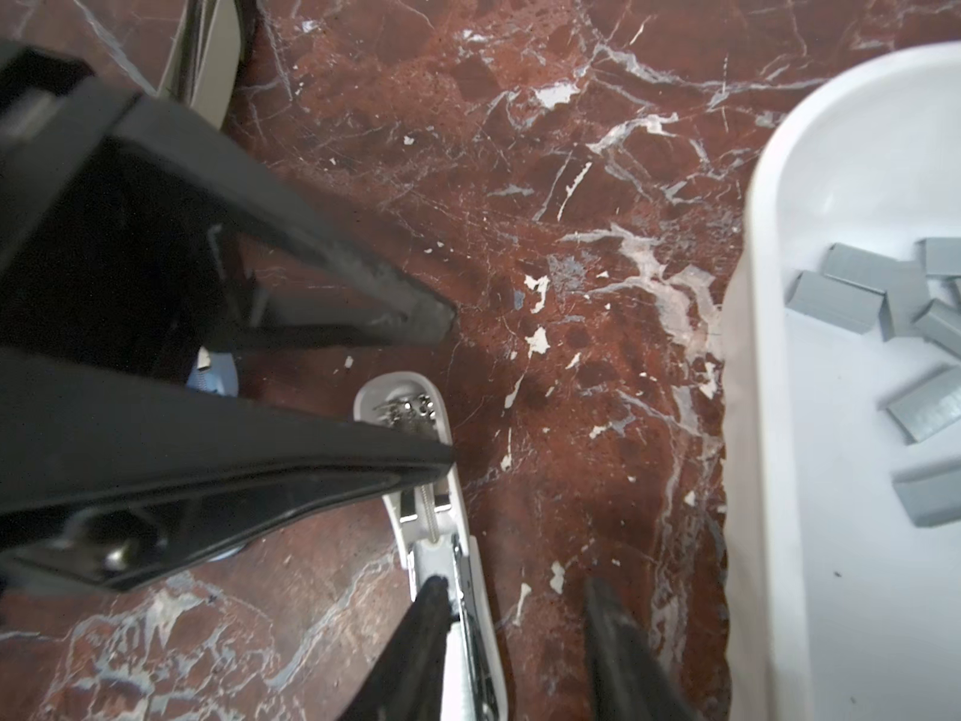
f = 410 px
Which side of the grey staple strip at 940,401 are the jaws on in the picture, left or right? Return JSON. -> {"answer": "left"}
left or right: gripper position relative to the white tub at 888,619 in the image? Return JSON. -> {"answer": "left"}
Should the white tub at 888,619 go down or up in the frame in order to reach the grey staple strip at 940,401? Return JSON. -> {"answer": "up"}
